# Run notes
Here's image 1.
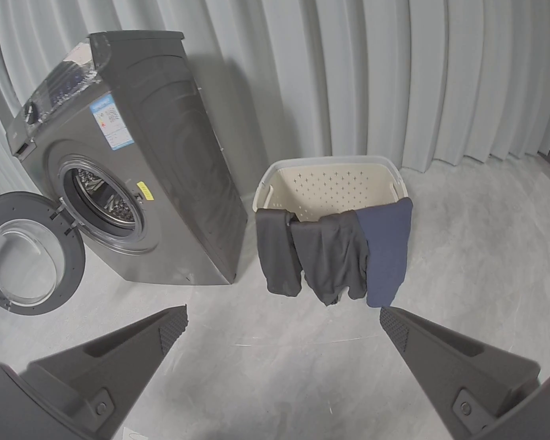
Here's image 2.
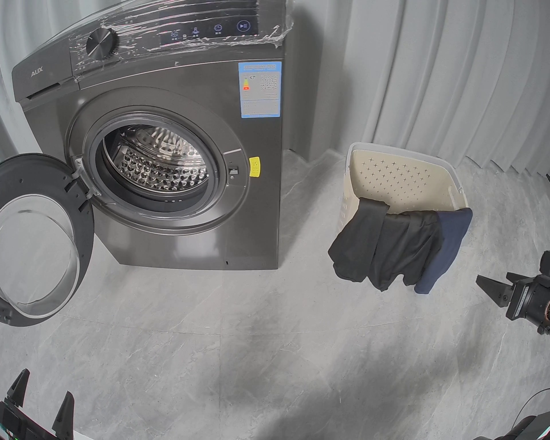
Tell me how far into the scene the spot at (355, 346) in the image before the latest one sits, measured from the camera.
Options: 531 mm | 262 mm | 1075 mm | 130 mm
531 mm
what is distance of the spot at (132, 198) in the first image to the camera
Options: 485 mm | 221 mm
485 mm
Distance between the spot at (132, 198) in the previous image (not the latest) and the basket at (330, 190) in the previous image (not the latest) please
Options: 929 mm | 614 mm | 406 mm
614 mm
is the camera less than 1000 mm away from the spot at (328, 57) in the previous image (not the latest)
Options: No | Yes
Yes
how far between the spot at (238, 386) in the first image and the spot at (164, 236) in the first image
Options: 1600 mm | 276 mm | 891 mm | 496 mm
496 mm
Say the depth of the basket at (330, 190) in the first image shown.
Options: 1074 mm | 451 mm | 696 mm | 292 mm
696 mm
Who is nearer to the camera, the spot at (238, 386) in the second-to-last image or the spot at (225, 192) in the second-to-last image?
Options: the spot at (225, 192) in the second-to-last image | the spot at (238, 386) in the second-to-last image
the spot at (238, 386) in the second-to-last image
